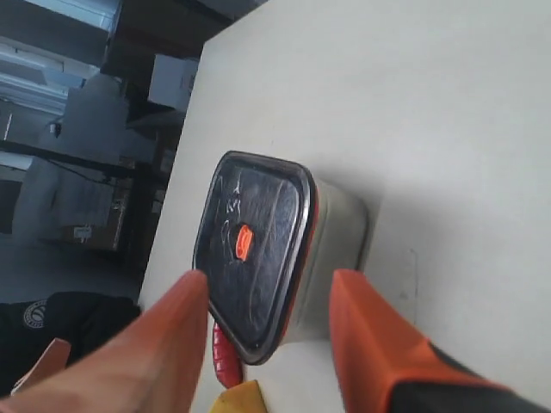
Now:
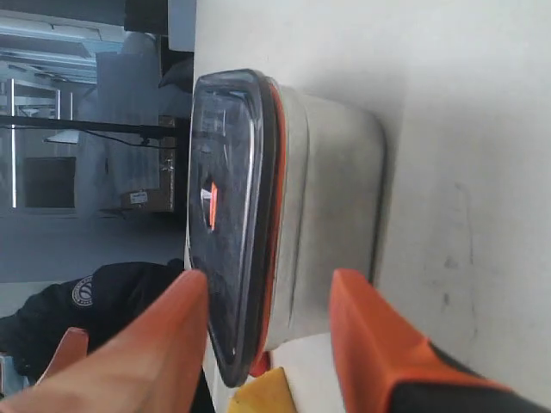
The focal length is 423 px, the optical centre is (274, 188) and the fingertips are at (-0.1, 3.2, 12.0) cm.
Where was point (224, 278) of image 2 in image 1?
[258, 291]
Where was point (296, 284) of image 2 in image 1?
[304, 302]
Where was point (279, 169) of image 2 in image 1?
[311, 226]
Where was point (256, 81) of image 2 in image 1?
[304, 171]
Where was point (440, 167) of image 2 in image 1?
[402, 238]
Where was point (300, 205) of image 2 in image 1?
[315, 250]
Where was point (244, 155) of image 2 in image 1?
[289, 214]
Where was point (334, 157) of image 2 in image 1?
[339, 224]
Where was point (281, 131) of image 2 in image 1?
[316, 203]
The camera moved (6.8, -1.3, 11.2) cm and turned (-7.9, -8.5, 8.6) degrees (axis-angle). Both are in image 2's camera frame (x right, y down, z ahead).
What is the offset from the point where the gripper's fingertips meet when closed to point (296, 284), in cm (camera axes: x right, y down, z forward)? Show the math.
Match in image 1: (304, 302)
Lens distortion: small
Without the rotation = (304, 302) rotated by (7.9, 8.5, -8.6) degrees = (379, 233)
Disparity in x = 379 − 296 = 83 px
Pixels from centre = 379 − 274 = 105 px
Depth = (focal length × move right − pixels from centre × move ahead) / disparity = (423 × 6.8 − 105 × 11.2) / 83 = (2876.4 − 1176) / 83 = 1700.4 / 83 = 20.5 cm
Right of the camera = (x − centre x) × depth / focal length = (296 − 274) × 20.5 / 423 = 1.1 cm
Down from the camera = (y − centre y) × depth / focal length = (284 − 188) × 20.5 / 423 = 4.7 cm
From the fingertips = (right, down, depth) − fingertips = (1.1, 4.7, 20.5) − (-0.1, 3.2, 12.0) = (1.2, 1.5, 8.5) cm
If I closed now, would that point be between the fingertips? no
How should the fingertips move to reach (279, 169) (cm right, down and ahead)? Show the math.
Match in image 1: (311, 226)
Lens distortion: small
Without the rotation = (311, 226) rotated by (7.9, 8.5, -8.6) degrees = (376, 157)
Disparity in x = 376 − 279 = 97 px
Pixels from centre = 376 − 274 = 102 px
Depth = (focal length × move right − pixels from centre × move ahead) / disparity = (423 × 6.8 − 102 × 11.2) / 97 = (2876.4 − 1142.4) / 97 = 1734 / 97 = 17.9 cm
Right of the camera = (x − centre x) × depth / focal length = (279 − 274) × 17.9 / 423 = 0.2 cm
Down from the camera = (y − centre y) × depth / focal length = (169 − 188) × 17.9 / 423 = -0.8 cm
From the fingertips = (right, down, depth) − fingertips = (0.2, -0.8, 17.9) − (-0.1, 3.2, 12.0) = (0.3, -4.0, 5.9) cm
If I closed now, would that point be between the fingertips? no
